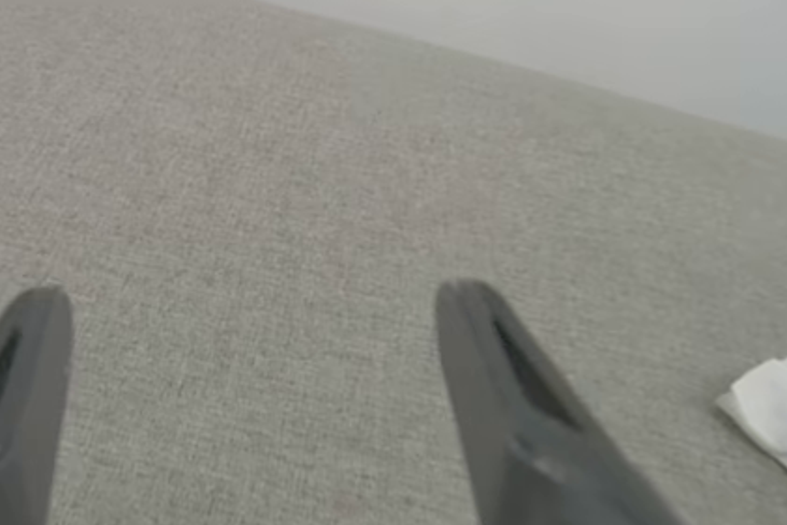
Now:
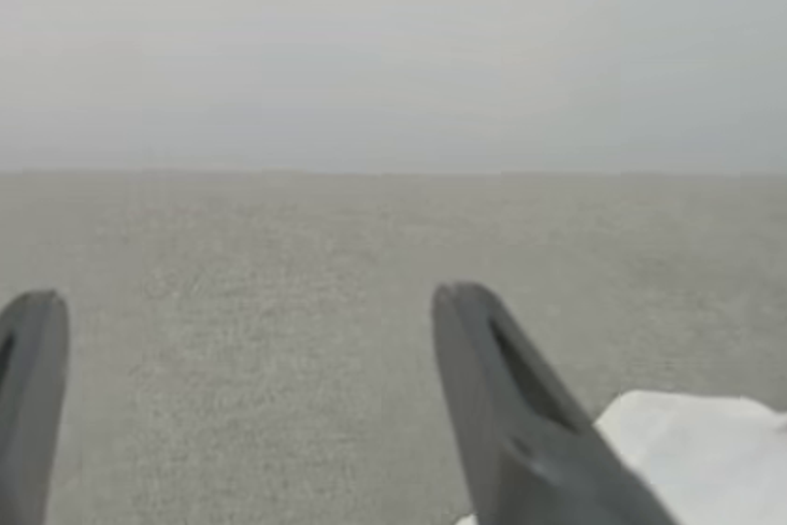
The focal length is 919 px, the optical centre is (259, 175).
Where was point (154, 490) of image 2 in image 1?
[509, 260]
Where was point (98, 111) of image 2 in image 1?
[445, 11]
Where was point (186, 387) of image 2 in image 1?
[540, 203]
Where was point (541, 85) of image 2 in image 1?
out of view
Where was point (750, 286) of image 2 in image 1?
out of view
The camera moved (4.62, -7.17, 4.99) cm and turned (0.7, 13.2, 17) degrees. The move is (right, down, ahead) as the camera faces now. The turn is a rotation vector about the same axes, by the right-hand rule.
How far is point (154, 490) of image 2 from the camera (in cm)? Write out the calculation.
Same point in image 1: (509, 260)
Lens distortion: small
With the camera's turn undone = (509, 260) rotated by (-0.7, -13.2, -17) degrees = (309, 224)
Disparity in y = 224 - 490 = -266 px
Pixels from centre = 224 - 175 = 49 px
Depth = (focal length * move down - pixels from centre * move ahead) / disparity = (919 * (-7.17) - 49 * 4.99) / (-266) = (-6589.23 - 244.51) / (-266) = -6833.74 / (-266) = 25.7 cm
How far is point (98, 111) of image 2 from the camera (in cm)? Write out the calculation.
Same point in image 1: (445, 11)
Lens distortion: small
With the camera's turn undone = (445, 11) rotated by (-0.7, -13.2, -17) degrees = (180, 9)
Disparity in y = 9 - 111 = -102 px
Pixels from centre = 9 - 175 = -166 px
Depth = (focal length * move down - pixels from centre * move ahead) / disparity = (919 * (-7.17) - (-166) * 4.99) / (-102) = (-6589.23 - (-828.34)) / (-102) = -5760.89 / (-102) = 56.5 cm
